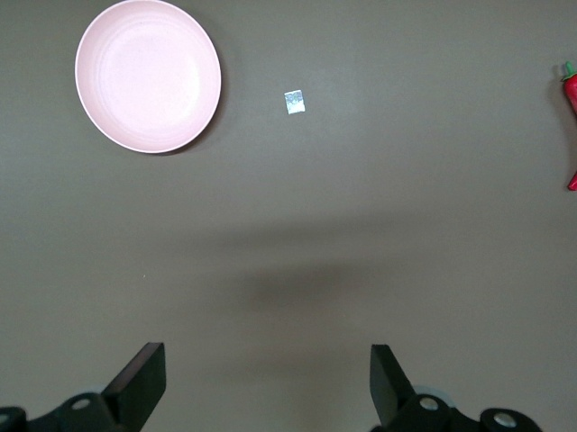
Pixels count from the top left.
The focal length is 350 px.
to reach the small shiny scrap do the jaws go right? Yep.
